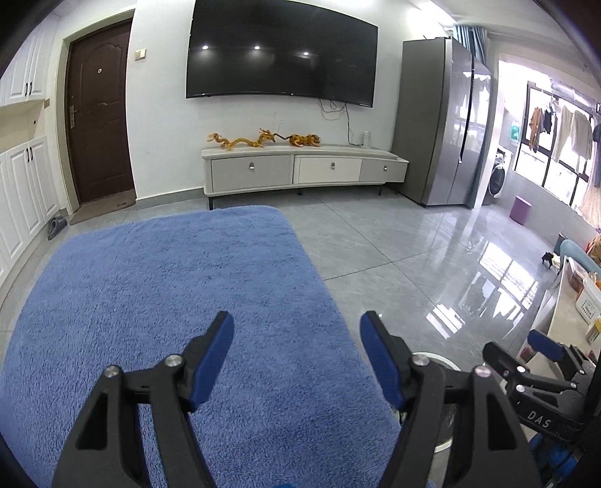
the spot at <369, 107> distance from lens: 170 cm.
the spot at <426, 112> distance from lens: 156 cm.
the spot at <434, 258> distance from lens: 125 cm.
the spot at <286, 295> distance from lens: 30 cm.
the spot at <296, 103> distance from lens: 155 cm.
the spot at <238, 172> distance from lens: 145 cm.
